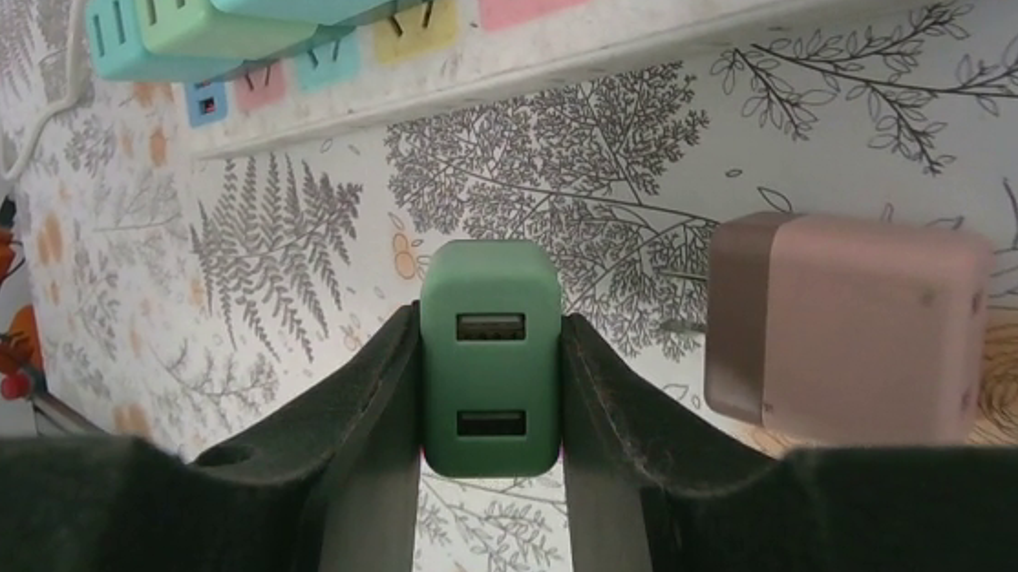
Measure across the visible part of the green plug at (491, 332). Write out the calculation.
True size: about 4.3 cm
Endpoints: (491, 242), (491, 476)
Size in pixels = 476 - 242 = 234 px
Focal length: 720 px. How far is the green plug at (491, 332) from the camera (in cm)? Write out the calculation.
Distance from the camera = focal length * true size / size in pixels = 720 * 4.3 / 234 = 13.2 cm
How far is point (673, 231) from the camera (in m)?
0.178
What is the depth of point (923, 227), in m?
0.139
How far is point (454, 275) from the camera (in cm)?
12.8
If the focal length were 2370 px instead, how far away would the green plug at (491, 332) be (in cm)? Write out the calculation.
Distance from the camera = focal length * true size / size in pixels = 2370 * 4.3 / 234 = 43.6 cm
